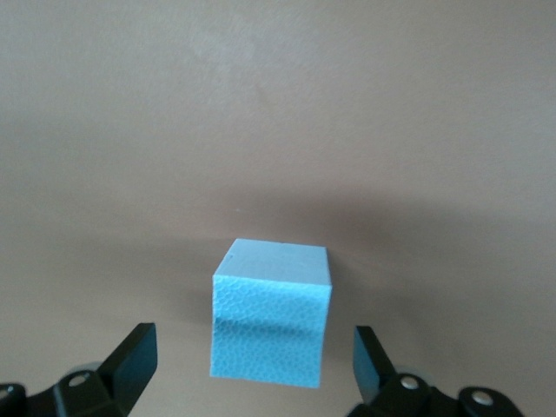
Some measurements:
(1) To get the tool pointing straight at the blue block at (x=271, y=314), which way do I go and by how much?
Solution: Move 0.7 centimeters to the right and 1.0 centimeters up.
